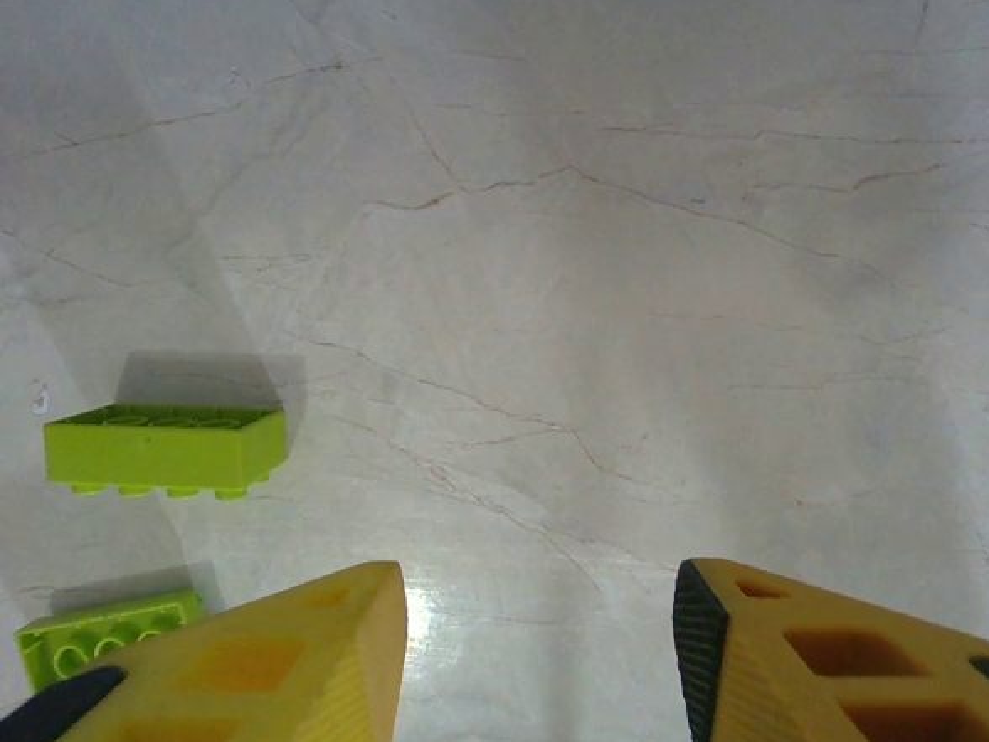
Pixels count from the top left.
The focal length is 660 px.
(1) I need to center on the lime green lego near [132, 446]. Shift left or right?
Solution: Left
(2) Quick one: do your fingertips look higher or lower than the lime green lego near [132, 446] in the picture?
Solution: Lower
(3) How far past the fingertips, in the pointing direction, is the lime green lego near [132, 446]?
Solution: 3.8 inches
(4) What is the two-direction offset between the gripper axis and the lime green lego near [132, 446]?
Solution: 4.9 inches left, 1.7 inches down
